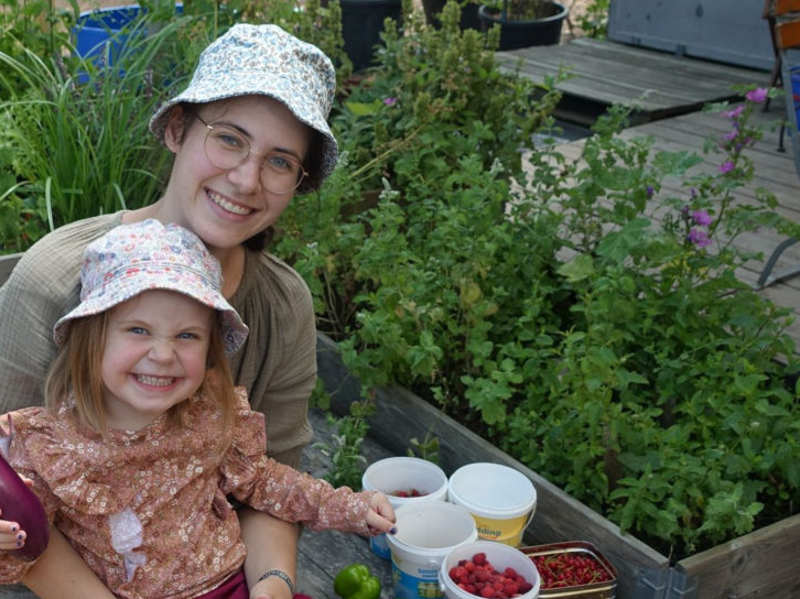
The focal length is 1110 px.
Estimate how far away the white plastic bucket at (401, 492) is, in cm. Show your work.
Endpoints: (388, 457), (388, 559)
True size ≈ 22.4 cm
Apparent size = 559 - 457 = 102 px
Distance = focal length · true size / apparent size = 1110 · 22.4 / 102 = 243.8 cm
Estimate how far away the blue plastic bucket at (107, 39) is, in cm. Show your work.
Endpoints: (77, 56), (141, 7)
True size ≈ 30.7 cm
Apparent size = √((141 - 77)² + (56 - 7)²) = 81 px
Distance = focal length · true size / apparent size = 1110 · 30.7 / 81 = 420.7 cm
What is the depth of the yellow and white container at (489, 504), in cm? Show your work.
Endpoints: (448, 499), (537, 499)
True size ≈ 18.7 cm
Apparent size = 537 - 448 = 89 px
Distance = focal length · true size / apparent size = 1110 · 18.7 / 89 = 233.2 cm
